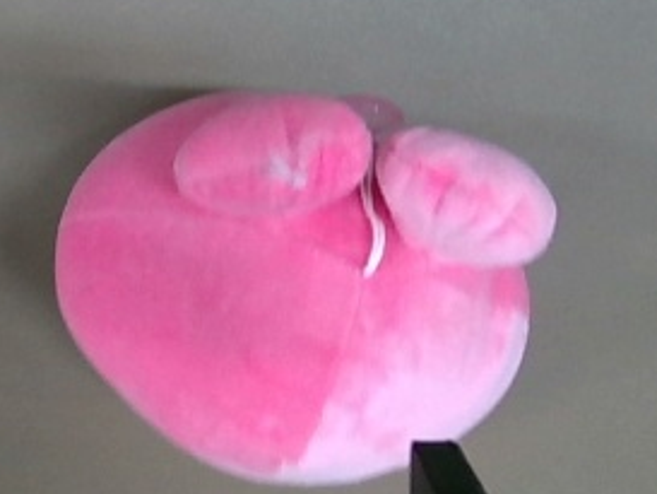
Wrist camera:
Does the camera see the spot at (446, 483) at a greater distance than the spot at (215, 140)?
No
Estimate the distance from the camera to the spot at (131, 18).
40.8 centimetres
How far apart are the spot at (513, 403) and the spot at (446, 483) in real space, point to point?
35.3 centimetres
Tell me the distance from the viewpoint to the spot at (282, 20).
41.7 centimetres
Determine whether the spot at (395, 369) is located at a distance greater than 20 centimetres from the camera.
Yes
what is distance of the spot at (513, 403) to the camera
48.5 centimetres
